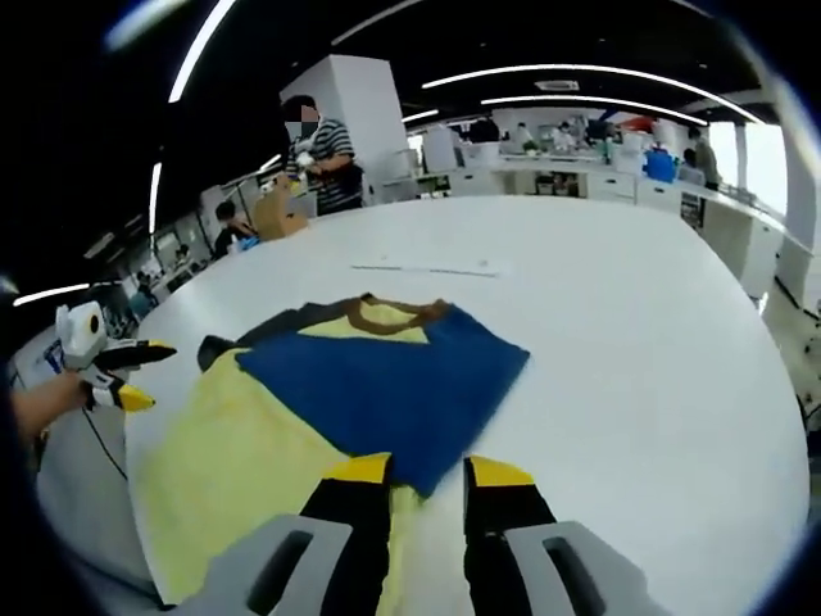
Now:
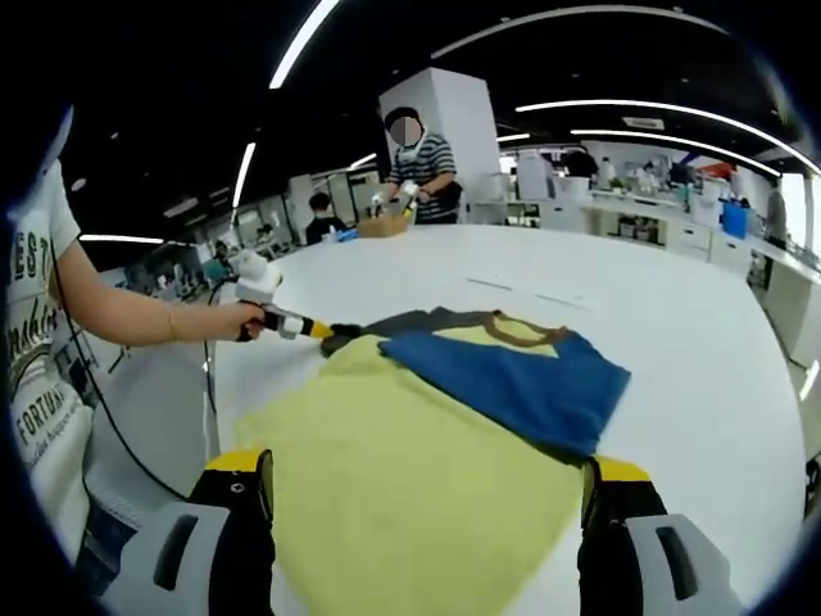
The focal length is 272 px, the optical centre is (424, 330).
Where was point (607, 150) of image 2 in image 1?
[520, 116]
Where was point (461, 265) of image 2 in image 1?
[349, 248]
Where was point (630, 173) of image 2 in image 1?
[545, 135]
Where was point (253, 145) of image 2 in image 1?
[159, 165]
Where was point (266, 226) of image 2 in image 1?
[183, 247]
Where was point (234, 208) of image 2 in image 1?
[151, 234]
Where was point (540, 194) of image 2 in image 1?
[449, 165]
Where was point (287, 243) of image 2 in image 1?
[205, 260]
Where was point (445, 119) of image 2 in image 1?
[346, 105]
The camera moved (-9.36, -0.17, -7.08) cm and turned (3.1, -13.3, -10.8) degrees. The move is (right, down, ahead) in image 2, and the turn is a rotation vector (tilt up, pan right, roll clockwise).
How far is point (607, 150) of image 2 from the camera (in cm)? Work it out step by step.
In image 1: (520, 116)
Lens distortion: too large to triangulate
Depth: about 369.8 cm
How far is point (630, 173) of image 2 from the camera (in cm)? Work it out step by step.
In image 1: (545, 135)
Lens distortion: too large to triangulate
Depth: about 353.0 cm
